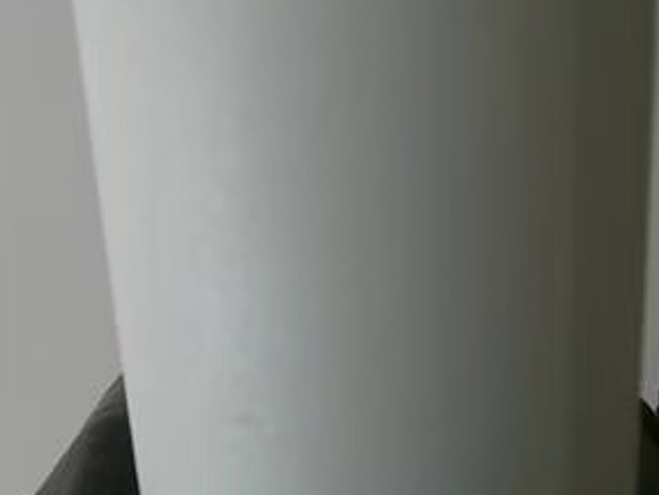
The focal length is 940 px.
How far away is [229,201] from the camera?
0.058m

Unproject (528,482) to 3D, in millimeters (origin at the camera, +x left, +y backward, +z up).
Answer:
(-12, -60, -15)

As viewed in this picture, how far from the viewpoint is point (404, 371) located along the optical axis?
5.7cm

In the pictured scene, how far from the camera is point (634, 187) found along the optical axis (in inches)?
2.54

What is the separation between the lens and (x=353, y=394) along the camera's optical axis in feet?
0.186

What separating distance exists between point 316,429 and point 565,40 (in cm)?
2.8

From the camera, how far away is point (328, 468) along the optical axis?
0.187ft

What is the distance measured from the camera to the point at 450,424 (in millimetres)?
58

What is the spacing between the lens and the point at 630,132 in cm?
6.3

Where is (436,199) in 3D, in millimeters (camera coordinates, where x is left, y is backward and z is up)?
(-6, -58, 3)

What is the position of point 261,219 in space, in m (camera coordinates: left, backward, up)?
(0.004, -0.057, 0.002)

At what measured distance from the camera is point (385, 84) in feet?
0.186

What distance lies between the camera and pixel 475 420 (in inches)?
2.30
